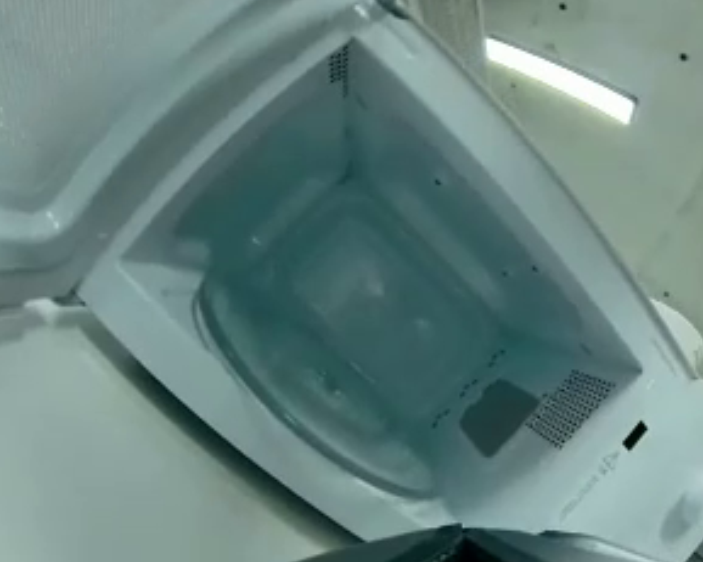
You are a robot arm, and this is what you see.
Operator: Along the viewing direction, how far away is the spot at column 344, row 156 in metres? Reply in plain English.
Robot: The spot at column 344, row 156 appears at a camera distance of 0.395 m.
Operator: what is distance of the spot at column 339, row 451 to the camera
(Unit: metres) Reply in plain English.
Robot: The spot at column 339, row 451 is at a depth of 0.214 m.
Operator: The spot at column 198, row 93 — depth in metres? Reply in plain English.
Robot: The estimated depth of the spot at column 198, row 93 from the camera is 0.161 m.
